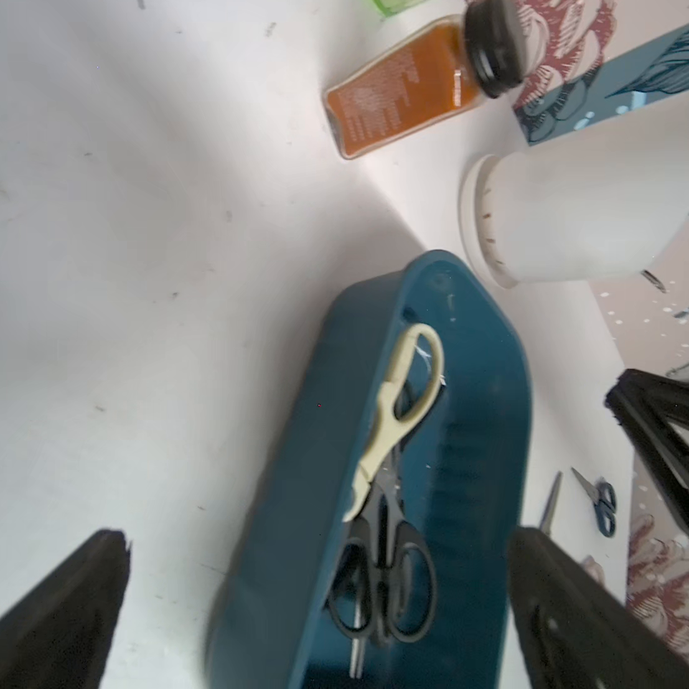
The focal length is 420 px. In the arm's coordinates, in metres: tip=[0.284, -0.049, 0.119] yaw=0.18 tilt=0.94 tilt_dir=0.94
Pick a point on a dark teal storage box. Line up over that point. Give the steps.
Dark teal storage box: pixel (278, 643)
Spot straight below the gripper: (134, 464)
Offset right in the image ≈ 0.033 m
Offset up in the image ≈ -0.055 m
Image right, in the arm's axes = (cos(yaw), sin(yaw)) = (cos(0.18), sin(0.18)) = (0.984, 0.179)
Image up, in the arm's axes = (-sin(yaw), cos(yaw)) = (-0.179, 0.984)
Move = offset right * image right + offset up * image up = 0.033 * (0.984, 0.179) + (-0.055) * (-0.179, 0.984) = (0.042, -0.048) m
Target = tip + move = (0.284, -0.049) + (0.042, -0.048) = (0.326, -0.097) m
Length of the move = sqrt(0.042^2 + (-0.048)^2) = 0.064 m
Lined up to begin with (within 0.02 m)? 0.064 >= 0.02, so no
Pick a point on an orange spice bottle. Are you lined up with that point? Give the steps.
Orange spice bottle: pixel (460, 62)
Spot straight below the gripper: (134, 464)
Offset right in the image ≈ 0.111 m
Offset up in the image ≈ 0.175 m
Image right, in the arm's axes = (cos(yaw), sin(yaw)) = (cos(0.18), sin(0.18)) = (0.984, 0.179)
Image up, in the arm's axes = (-sin(yaw), cos(yaw)) = (-0.179, 0.984)
Move = offset right * image right + offset up * image up = 0.111 * (0.984, 0.179) + 0.175 * (-0.179, 0.984) = (0.078, 0.192) m
Target = tip + move = (0.284, -0.049) + (0.078, 0.192) = (0.362, 0.143) m
Length of the move = sqrt(0.078^2 + 0.192^2) = 0.207 m
Lined up (within 0.02 m)? 0.207 >= 0.02, so no
